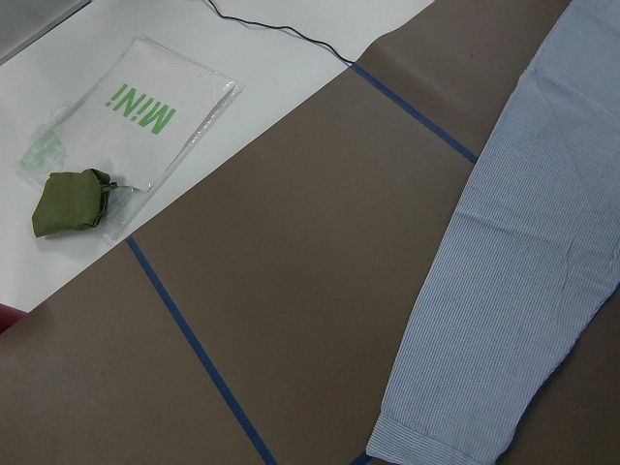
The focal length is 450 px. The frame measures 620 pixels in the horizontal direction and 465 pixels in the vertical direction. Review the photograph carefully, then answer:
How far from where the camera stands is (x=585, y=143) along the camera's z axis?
0.529 m

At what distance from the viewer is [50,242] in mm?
755

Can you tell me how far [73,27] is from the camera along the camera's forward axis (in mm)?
993

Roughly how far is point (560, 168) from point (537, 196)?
47 millimetres

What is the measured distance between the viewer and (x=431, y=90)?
607mm

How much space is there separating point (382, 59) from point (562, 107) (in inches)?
9.63

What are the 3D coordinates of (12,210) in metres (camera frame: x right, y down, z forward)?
(-0.534, -0.044, 0.803)

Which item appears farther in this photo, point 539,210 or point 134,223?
point 134,223

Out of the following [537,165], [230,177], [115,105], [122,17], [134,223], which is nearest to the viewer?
[537,165]

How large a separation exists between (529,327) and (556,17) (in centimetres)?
43.8

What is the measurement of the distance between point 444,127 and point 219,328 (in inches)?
14.86

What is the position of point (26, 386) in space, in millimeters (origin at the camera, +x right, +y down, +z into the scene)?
(-347, 185, 549)

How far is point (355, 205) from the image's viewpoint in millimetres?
560

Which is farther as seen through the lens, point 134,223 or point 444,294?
point 134,223

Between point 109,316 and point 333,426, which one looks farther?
point 109,316

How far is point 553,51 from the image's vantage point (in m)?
0.591

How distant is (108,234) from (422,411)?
0.558 metres

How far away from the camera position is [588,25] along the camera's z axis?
23.53 inches

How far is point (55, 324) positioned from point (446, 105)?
22.84 inches

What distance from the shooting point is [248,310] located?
1.746 ft

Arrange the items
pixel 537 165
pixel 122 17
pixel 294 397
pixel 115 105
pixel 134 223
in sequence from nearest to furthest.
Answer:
pixel 294 397 < pixel 537 165 < pixel 134 223 < pixel 115 105 < pixel 122 17

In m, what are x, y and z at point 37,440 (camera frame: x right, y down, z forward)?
(-0.316, 0.238, 0.519)

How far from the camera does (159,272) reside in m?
0.577
